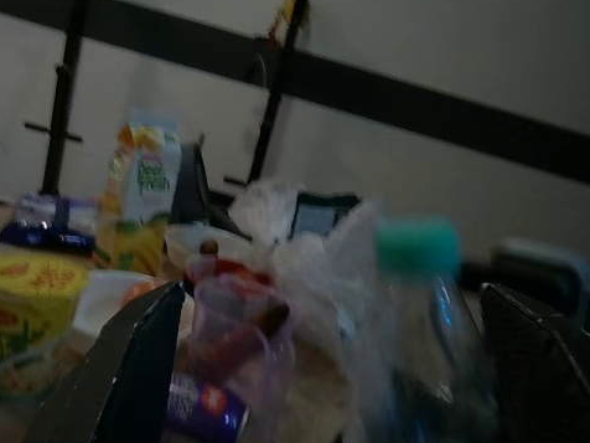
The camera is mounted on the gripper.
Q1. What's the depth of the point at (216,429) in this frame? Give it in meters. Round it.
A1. approx. 0.39 m

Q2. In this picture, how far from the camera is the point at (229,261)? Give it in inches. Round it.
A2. approx. 29 in

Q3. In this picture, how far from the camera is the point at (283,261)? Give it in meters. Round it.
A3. approx. 0.62 m

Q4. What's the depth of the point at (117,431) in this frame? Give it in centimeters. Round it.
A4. approx. 7 cm

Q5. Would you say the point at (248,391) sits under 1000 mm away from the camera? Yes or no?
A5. yes

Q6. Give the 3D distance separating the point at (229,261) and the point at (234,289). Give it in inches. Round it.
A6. approx. 7 in

